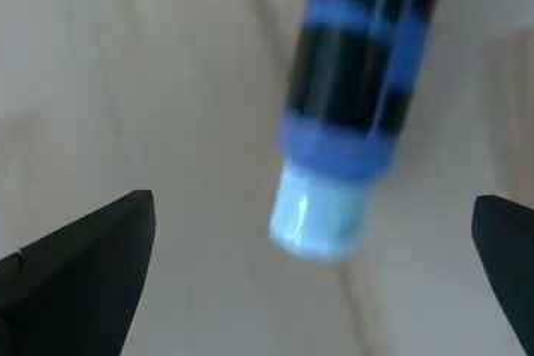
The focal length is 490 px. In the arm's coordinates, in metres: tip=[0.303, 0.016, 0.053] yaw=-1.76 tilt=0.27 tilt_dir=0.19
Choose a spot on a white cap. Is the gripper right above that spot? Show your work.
White cap: at (319, 214)
Going straight down, the gripper lands at: (317, 195)
Gap right in the picture ~ 0.000 m
Gap up in the picture ~ -0.006 m
Picture right, in the arm's axes = (cos(yaw), sin(yaw)) = (cos(-1.76), sin(-1.76)) = (-0.188, -0.982)
Picture up, in the arm's axes = (-sin(yaw), cos(yaw)) = (0.982, -0.188)
Move = gap right * picture right + gap up * picture up = 0.000 * (-0.188, -0.982) + (-0.006) * (0.982, -0.188) = (-0.006, 0.001) m
Target = tip + move = (0.303, 0.016) + (-0.006, 0.001) = (0.297, 0.017) m
Length of the move = sqrt((-0.006)**2 + 0.001**2) = 0.006 m
Lined up (within 0.02 m)? 0.006 < 0.02, so yes
